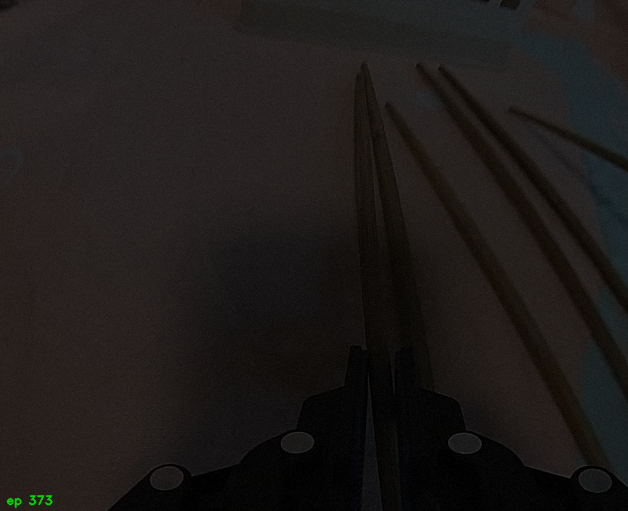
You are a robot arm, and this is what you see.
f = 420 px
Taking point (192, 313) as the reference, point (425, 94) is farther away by 8.4 centimeters.
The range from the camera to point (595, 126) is 24.5 centimeters.
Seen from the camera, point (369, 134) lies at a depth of 19.5 centimeters.
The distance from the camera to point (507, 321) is 15.1 centimeters.
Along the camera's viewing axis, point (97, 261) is 14.6 centimeters out.
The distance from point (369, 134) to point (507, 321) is 10.6 centimeters.
